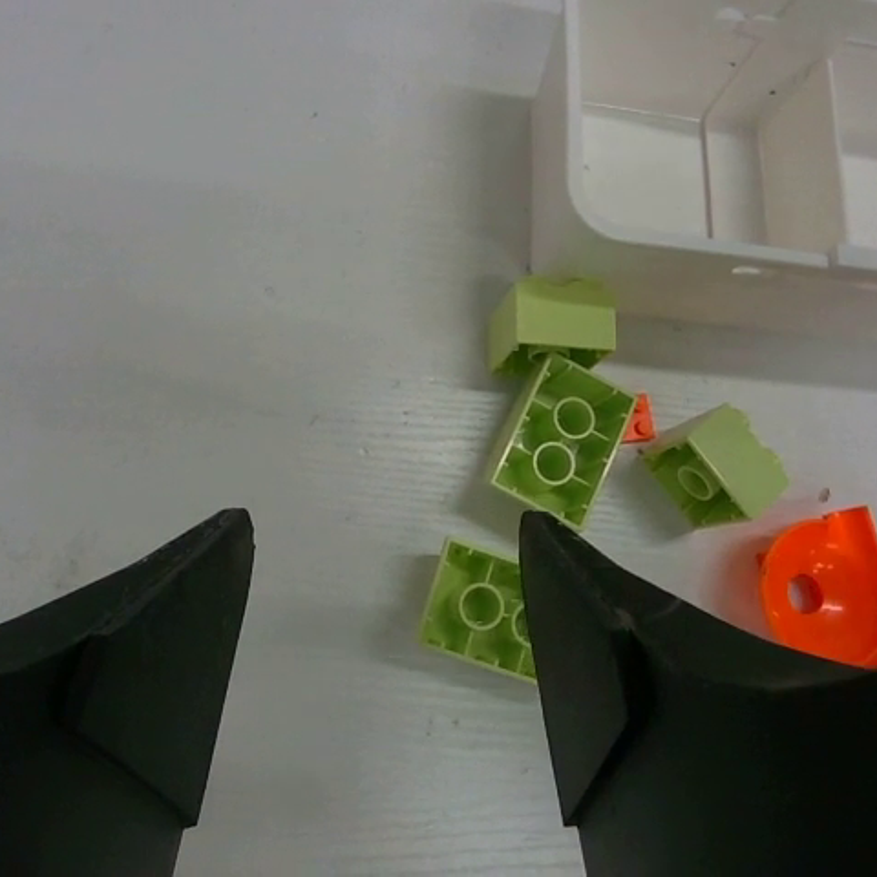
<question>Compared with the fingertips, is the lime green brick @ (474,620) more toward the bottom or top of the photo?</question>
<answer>Bottom.</answer>
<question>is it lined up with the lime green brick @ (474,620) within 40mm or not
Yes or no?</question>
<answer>No.</answer>
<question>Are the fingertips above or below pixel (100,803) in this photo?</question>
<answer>Above.</answer>
